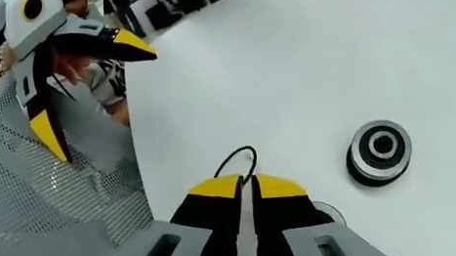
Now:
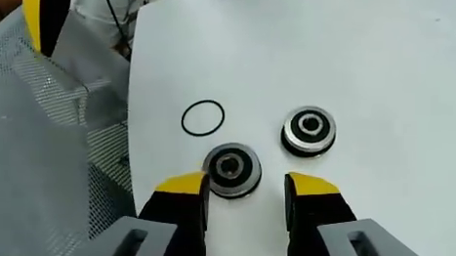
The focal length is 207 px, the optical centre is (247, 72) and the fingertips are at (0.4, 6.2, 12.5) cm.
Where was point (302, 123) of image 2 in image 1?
[373, 146]
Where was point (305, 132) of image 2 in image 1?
[379, 156]
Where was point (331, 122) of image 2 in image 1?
[403, 135]
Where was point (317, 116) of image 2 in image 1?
[388, 132]
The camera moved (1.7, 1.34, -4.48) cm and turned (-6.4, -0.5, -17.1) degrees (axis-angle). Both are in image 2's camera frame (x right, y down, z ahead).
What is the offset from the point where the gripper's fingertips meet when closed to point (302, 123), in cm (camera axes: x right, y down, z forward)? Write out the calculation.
In image 1: (373, 146)
Lens distortion: too large to triangulate
Estimated depth ≈ 15.2 cm
Right of the camera ≈ 4.2 cm
Down from the camera ≈ 3.9 cm
From the fingertips = (right, down, depth) - fingertips = (4.2, 3.9, 15.2) - (0.4, 6.2, 12.5) = (3.8, -2.3, 2.7) cm
Would closing now pinch that exact spot? no
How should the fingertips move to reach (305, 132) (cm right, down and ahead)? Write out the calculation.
In image 1: (379, 156)
Lens distortion: too large to triangulate
Estimated depth ≈ 14.5 cm
Right of the camera ≈ 4.3 cm
Down from the camera ≈ 4.4 cm
From the fingertips = (right, down, depth) - fingertips = (4.3, 4.4, 14.5) - (0.4, 6.2, 12.5) = (3.9, -1.8, 2.0) cm
Would closing now pinch that exact spot? no
